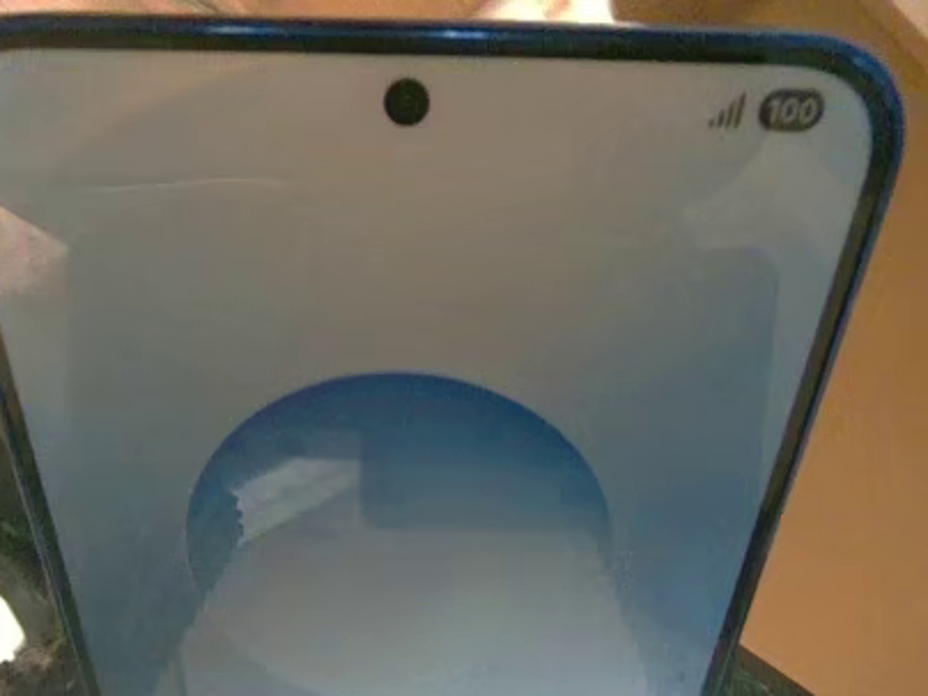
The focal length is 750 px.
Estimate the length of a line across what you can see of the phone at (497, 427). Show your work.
Physical size ≈ 7.5 cm
Endpoints: (6, 418), (805, 434)
Size in the image = √((805 - 6)² + (434 - 418)²) = 799 px
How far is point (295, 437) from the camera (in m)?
0.070
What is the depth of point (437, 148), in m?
0.059
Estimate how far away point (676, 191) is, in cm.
6.1
